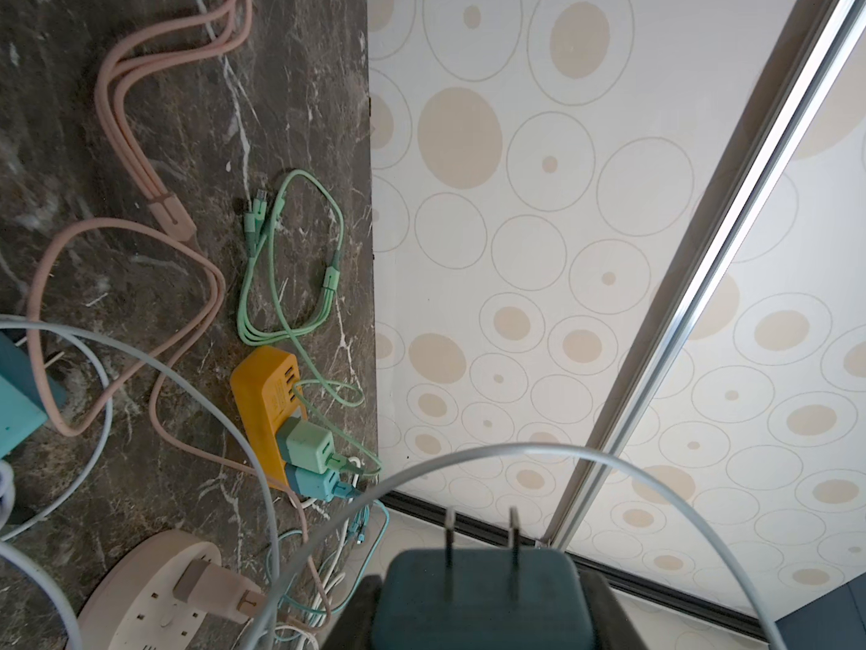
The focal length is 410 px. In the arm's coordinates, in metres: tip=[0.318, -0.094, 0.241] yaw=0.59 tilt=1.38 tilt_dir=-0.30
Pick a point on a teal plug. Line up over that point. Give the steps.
Teal plug: pixel (483, 630)
Going straight down, the gripper lands: left of the image
Offset right in the image ≈ 0.004 m
Offset up in the image ≈ 0.027 m
Image right, in the arm's axes = (cos(yaw), sin(yaw)) = (cos(0.59), sin(0.59)) = (0.831, 0.556)
Image up, in the arm's axes = (-sin(yaw), cos(yaw)) = (-0.556, 0.831)
Move = offset right × image right + offset up × image up = 0.004 × (0.831, 0.556) + 0.027 × (-0.556, 0.831) = (-0.012, 0.025) m
Target = tip + move = (0.318, -0.094) + (-0.012, 0.025) = (0.306, -0.069) m
Length of the move = √((-0.012)² + 0.025²) = 0.028 m
Lined up before moving (within 0.02 m)? 0.028 ≥ 0.02, so no
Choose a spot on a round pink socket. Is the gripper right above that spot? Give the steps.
Round pink socket: pixel (149, 623)
Going straight down, the gripper lands: left of the image
Offset right in the image ≈ -0.133 m, after correcting for the viewing angle (in raw pixels, the point is right of the landing spot)
Offset up in the image ≈ -0.217 m
Image right, in the arm's axes = (cos(yaw), sin(yaw)) = (cos(0.59), sin(0.59)) = (0.831, 0.556)
Image up, in the arm's axes = (-sin(yaw), cos(yaw)) = (-0.556, 0.831)
Move = offset right × image right + offset up × image up = -0.133 × (0.831, 0.556) + (-0.217) × (-0.556, 0.831) = (0.010, -0.254) m
Target = tip + move = (0.318, -0.094) + (0.010, -0.254) = (0.328, -0.348) m
Length of the move = √(0.010² + (-0.254)²) = 0.254 m
Lined up (within 0.02 m)? 0.254 ≥ 0.02, so no
